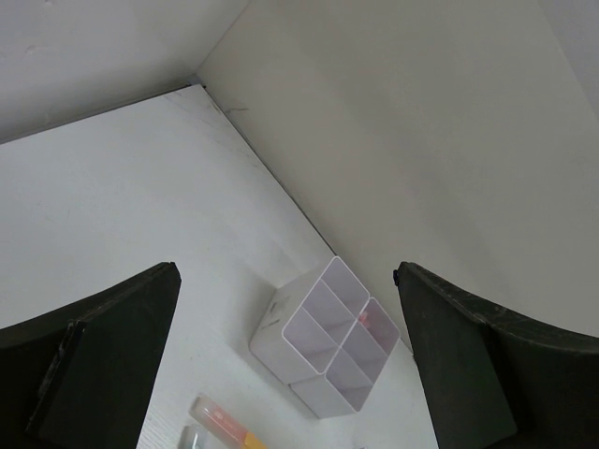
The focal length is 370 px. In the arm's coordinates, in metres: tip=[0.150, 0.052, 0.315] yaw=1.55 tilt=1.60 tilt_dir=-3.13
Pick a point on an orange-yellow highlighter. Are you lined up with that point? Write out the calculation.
Orange-yellow highlighter: pixel (234, 435)
Going straight down, the gripper lands at: (21, 417)
Gap right in the picture ≈ 0.229 m
Gap up in the picture ≈ 0.023 m (measured in the arm's xy plane; from this camera angle, the point appears below the landing spot)
Picture right, in the arm's axes = (cos(yaw), sin(yaw)) = (cos(1.55), sin(1.55)) = (0.021, 1.000)
Picture up, in the arm's axes = (-sin(yaw), cos(yaw)) = (-1.000, 0.021)
Move = gap right × picture right + gap up × picture up = 0.229 × (0.021, 1.000) + 0.023 × (-1.000, 0.021) = (-0.018, 0.229) m
Target = tip + move = (0.150, 0.052) + (-0.018, 0.229) = (0.132, 0.281) m
Length of the move = √((-0.018)² + 0.229²) = 0.230 m
Lined up (within 0.02 m)? 0.230 ≥ 0.02, so no
